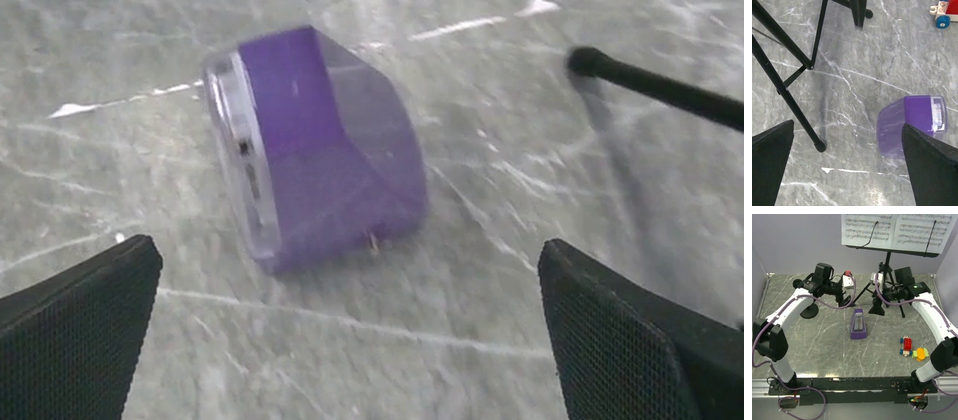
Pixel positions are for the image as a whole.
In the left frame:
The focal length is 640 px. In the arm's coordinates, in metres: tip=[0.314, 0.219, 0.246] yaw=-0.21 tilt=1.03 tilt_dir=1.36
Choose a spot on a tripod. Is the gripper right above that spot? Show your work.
Tripod: pixel (728, 110)
Spot straight below the gripper: (362, 266)
Error right in the picture ≈ 0.162 m
Error up in the picture ≈ 0.065 m
Picture right, in the arm's axes = (cos(yaw), sin(yaw)) = (cos(-0.21), sin(-0.21)) = (0.978, -0.208)
Picture up, in the arm's axes = (-sin(yaw), cos(yaw)) = (0.208, 0.978)
Move = error right × picture right + error up × picture up = 0.162 × (0.978, -0.208) + 0.065 × (0.208, 0.978) = (0.172, 0.030) m
New position = tip + move = (0.314, 0.219) + (0.172, 0.030) = (0.486, 0.249) m
Distance to move = √(0.172² + 0.030²) = 0.175 m
Lined up (within 0.02 m)? 0.175 ≥ 0.02, so no
